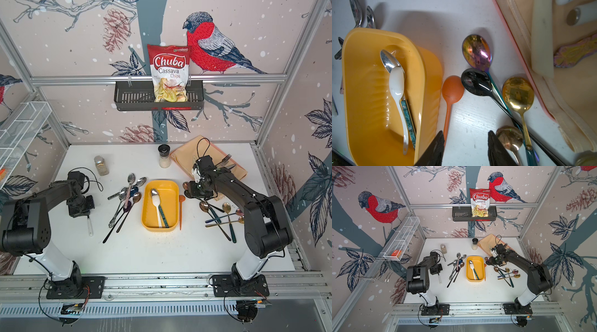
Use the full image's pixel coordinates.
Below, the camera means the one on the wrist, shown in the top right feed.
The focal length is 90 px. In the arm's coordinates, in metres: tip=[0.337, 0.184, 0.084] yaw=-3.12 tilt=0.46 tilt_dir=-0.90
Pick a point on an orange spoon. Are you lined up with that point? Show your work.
Orange spoon: pixel (452, 89)
Spot straight below the gripper: (476, 108)
Offset right in the picture ≈ -0.038 m
Offset up in the picture ≈ 0.032 m
Picture right, in the arm's axes = (cos(yaw), sin(yaw)) = (cos(-3.12), sin(-3.12)) = (-1.000, -0.022)
Picture up, in the arm's axes = (-sin(yaw), cos(yaw)) = (0.022, -1.000)
Move = offset right · picture right + offset up · picture up = -0.038 · (-1.000, -0.022) + 0.032 · (0.022, -1.000) = (0.039, -0.031) m
Target = tip + move = (0.337, 0.184) + (0.039, -0.031) = (0.376, 0.153) m
Distance to move = √(0.039² + (-0.031)²) = 0.050 m
Lined up (within 0.02 m)? 0.050 ≥ 0.02, so no
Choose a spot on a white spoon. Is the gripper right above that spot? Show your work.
White spoon: pixel (396, 83)
Spot straight below the gripper: (476, 108)
Offset right in the picture ≈ -0.154 m
Offset up in the picture ≈ 0.038 m
Picture right, in the arm's axes = (cos(yaw), sin(yaw)) = (cos(-3.12), sin(-3.12)) = (-1.000, -0.022)
Picture up, in the arm's axes = (-sin(yaw), cos(yaw)) = (0.022, -1.000)
Move = offset right · picture right + offset up · picture up = -0.154 · (-1.000, -0.022) + 0.038 · (0.022, -1.000) = (0.155, -0.035) m
Target = tip + move = (0.337, 0.184) + (0.155, -0.035) = (0.492, 0.149) m
Distance to move = √(0.155² + (-0.035)²) = 0.159 m
Lined up (within 0.02 m)? 0.159 ≥ 0.02, so no
